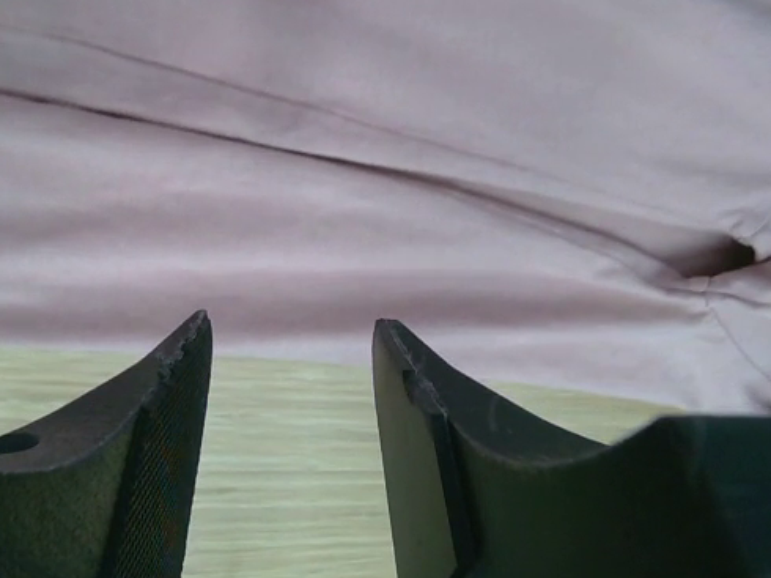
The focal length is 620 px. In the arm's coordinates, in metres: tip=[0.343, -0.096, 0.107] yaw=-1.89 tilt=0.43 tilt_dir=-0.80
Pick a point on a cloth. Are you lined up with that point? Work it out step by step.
Cloth: at (488, 109)
Going straight down, the gripper lands at: (247, 180)
Error right in the picture ≈ 0.091 m
Error up in the picture ≈ 0.023 m
Picture right, in the arm's axes = (cos(yaw), sin(yaw)) = (cos(-1.89), sin(-1.89)) = (-0.314, -0.949)
Picture up, in the arm's axes = (-sin(yaw), cos(yaw)) = (0.949, -0.314)
Move = error right × picture right + error up × picture up = 0.091 × (-0.314, -0.949) + 0.023 × (0.949, -0.314) = (-0.007, -0.094) m
Target = tip + move = (0.343, -0.096) + (-0.007, -0.094) = (0.336, -0.190) m
Length of the move = √((-0.007)² + (-0.094)²) = 0.094 m
Lined up (within 0.02 m)? 0.094 ≥ 0.02, so no
